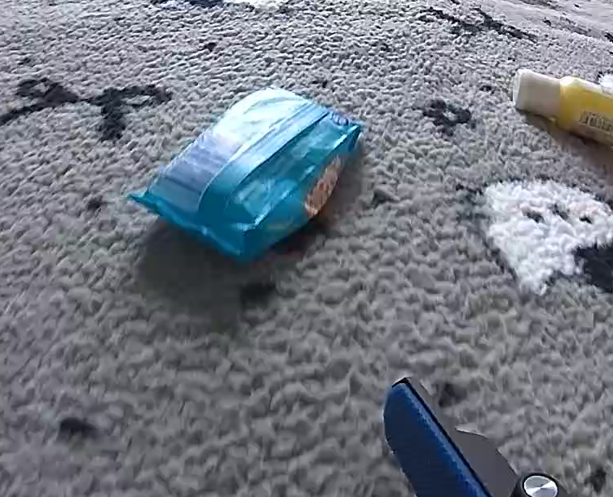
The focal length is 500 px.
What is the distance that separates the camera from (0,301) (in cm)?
13.0

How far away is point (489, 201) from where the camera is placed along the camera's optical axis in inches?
7.79

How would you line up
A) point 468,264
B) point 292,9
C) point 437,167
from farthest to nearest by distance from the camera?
point 292,9, point 437,167, point 468,264

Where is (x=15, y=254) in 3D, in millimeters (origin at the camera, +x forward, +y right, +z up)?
(142, -94, -2)

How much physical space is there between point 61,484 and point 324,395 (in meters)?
0.072

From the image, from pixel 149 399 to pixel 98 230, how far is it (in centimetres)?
6.5

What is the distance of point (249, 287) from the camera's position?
14.8 cm

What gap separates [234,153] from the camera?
0.161 m

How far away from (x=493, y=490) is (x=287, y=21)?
27.2 cm

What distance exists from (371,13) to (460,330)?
235 mm

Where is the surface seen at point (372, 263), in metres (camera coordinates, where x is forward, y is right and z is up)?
(0.164, 0.022, -0.005)

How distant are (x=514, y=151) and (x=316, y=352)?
0.509 feet

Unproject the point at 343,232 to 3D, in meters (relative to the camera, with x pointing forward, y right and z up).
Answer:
(0.171, 0.013, 0.005)

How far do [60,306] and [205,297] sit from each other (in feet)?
0.143

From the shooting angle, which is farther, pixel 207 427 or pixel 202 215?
pixel 202 215

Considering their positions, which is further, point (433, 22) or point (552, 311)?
point (433, 22)

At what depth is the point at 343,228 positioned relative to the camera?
0.567ft

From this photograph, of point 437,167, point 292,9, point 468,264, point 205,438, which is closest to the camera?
point 205,438

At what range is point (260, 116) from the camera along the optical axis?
17.6 cm

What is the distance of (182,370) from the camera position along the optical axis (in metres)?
0.128

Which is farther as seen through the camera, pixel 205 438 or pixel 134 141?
pixel 134 141

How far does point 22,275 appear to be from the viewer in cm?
13.9

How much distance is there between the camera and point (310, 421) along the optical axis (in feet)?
0.412
